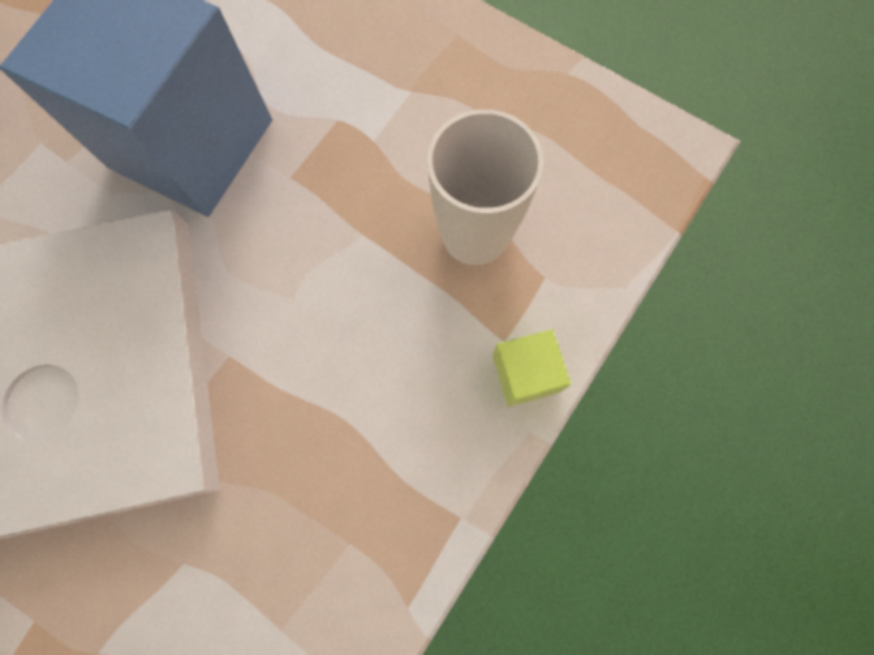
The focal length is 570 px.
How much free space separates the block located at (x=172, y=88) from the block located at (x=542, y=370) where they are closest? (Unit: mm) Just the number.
160
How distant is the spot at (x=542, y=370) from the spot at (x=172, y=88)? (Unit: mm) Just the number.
191
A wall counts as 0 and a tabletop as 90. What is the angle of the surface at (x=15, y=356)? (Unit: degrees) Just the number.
90
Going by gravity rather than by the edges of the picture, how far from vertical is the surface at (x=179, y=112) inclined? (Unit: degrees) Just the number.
0
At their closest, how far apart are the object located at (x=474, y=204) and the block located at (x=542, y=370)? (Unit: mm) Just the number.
42
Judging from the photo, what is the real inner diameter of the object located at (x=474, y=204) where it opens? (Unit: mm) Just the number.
41
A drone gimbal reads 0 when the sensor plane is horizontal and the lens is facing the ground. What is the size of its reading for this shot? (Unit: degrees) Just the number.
15
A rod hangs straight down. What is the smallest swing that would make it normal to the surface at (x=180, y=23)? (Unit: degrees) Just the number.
0
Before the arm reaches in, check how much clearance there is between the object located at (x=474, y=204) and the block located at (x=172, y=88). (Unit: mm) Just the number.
103
